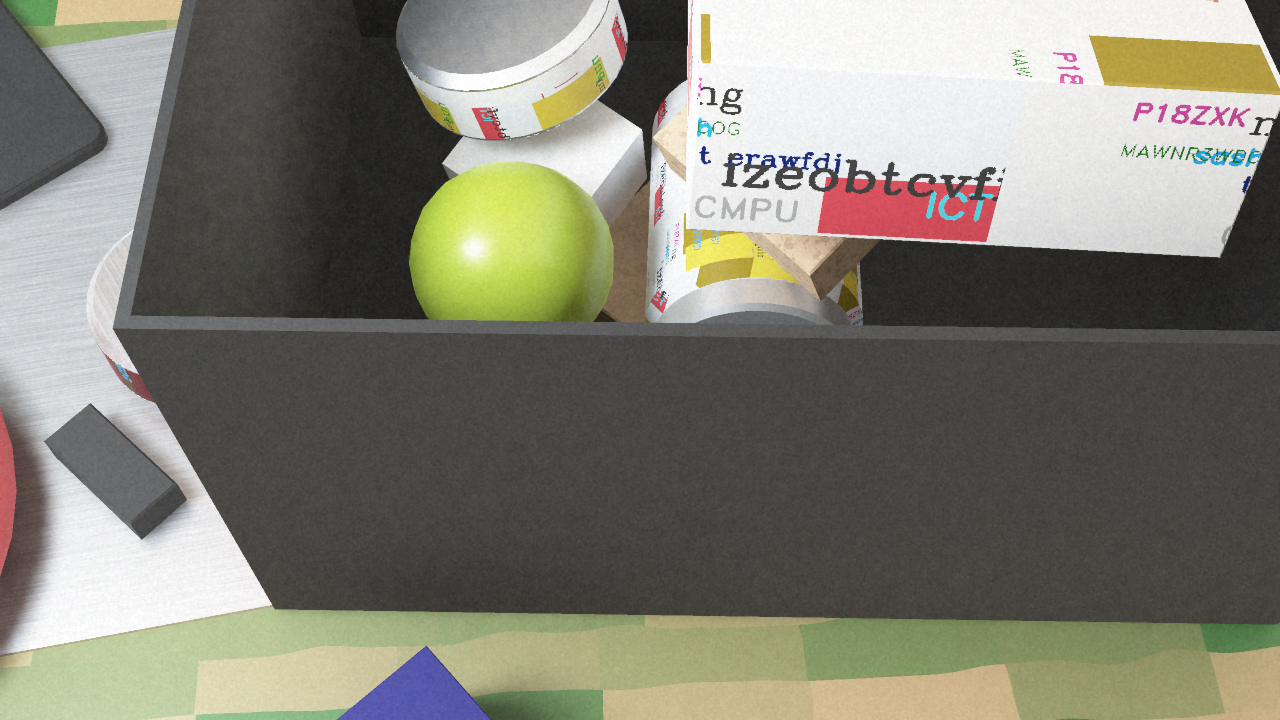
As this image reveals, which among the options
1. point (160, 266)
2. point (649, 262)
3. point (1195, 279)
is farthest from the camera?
point (1195, 279)

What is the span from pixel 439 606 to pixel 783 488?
0.17m

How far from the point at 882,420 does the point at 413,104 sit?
357mm

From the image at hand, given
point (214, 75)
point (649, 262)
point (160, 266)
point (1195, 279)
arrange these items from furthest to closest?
point (1195, 279)
point (649, 262)
point (214, 75)
point (160, 266)

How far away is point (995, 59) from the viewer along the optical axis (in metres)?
0.45

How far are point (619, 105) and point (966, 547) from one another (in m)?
0.29

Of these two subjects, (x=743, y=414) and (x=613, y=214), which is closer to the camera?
(x=743, y=414)

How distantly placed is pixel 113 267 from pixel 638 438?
11.49 inches

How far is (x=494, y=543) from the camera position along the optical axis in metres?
0.56

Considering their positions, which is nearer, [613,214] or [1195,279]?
[613,214]

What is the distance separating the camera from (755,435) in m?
0.48

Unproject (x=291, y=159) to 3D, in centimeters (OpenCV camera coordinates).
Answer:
(-14.0, -8.0, 62.5)

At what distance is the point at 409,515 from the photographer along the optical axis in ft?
1.78

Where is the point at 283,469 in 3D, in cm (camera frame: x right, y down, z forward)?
(-11.7, 3.6, 51.1)

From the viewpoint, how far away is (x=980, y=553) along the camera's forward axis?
1.847 ft

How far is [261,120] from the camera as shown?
0.58m

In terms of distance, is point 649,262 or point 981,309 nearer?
point 649,262

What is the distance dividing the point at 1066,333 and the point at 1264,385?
0.219ft

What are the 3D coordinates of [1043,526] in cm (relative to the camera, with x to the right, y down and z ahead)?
(14.0, 5.8, 54.1)

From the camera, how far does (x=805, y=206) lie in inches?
18.71

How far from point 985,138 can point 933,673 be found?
0.25 m

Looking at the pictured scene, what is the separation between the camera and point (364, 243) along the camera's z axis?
708 millimetres

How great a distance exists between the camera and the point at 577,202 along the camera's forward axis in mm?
550
